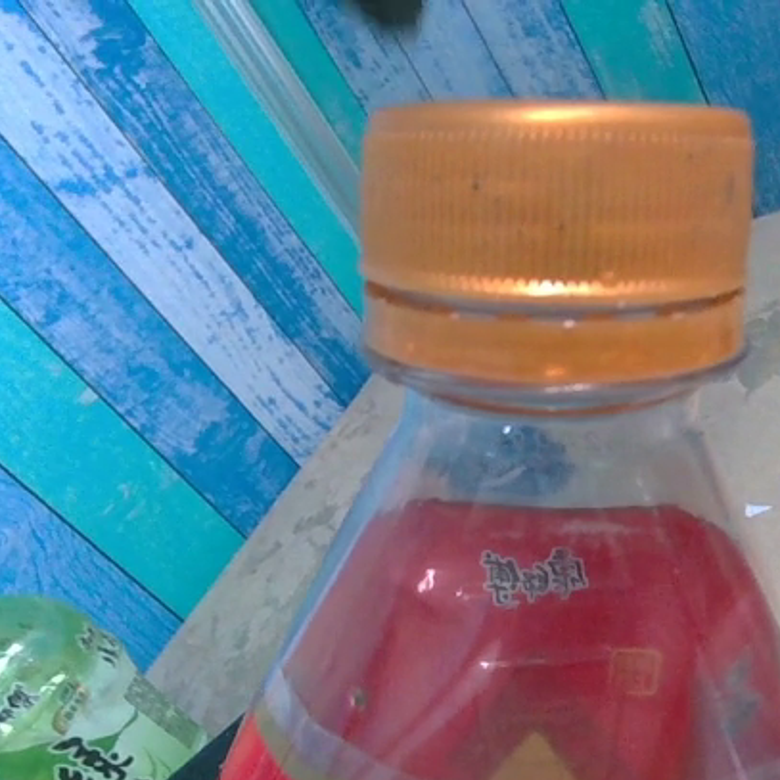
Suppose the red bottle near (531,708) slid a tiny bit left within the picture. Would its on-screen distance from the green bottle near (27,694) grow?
no
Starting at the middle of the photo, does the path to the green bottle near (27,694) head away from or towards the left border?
towards
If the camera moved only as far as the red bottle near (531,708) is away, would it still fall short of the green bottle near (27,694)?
yes
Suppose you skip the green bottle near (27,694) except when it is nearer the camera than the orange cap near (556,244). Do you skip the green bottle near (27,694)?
yes
